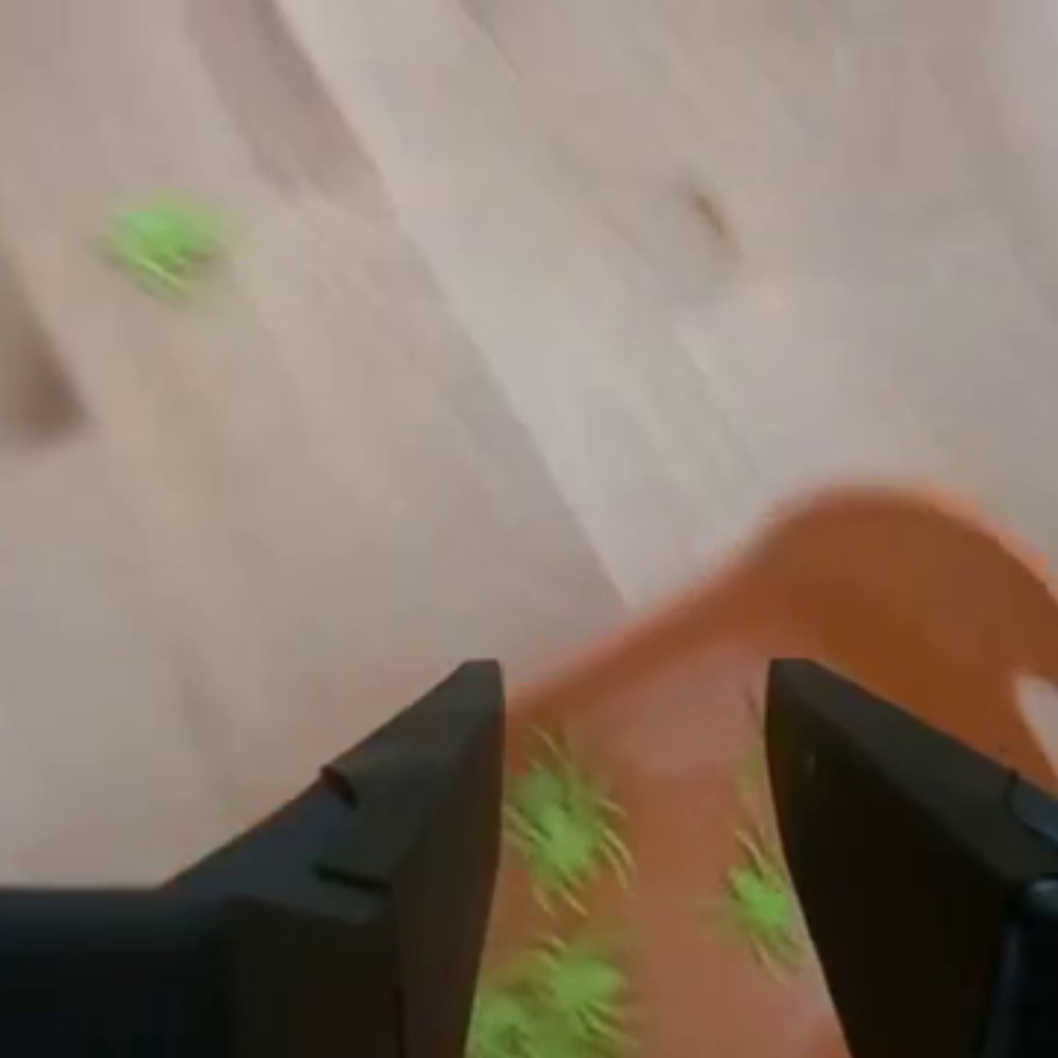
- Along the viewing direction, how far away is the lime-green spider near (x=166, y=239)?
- Around 26.4 centimetres.
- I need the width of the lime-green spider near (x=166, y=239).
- About 2.6 centimetres across.
